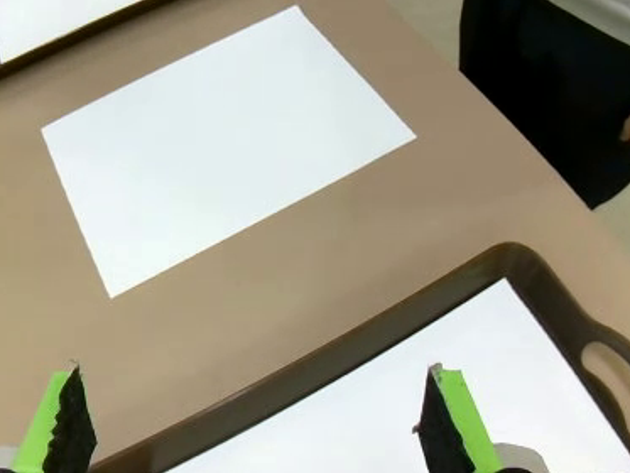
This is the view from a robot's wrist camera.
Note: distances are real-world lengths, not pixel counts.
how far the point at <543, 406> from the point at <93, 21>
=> 58.7 cm
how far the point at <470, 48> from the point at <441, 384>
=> 75.2 cm
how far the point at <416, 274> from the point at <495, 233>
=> 7.7 cm
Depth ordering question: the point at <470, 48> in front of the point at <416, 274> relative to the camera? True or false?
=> false
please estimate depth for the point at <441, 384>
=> 12.8 cm
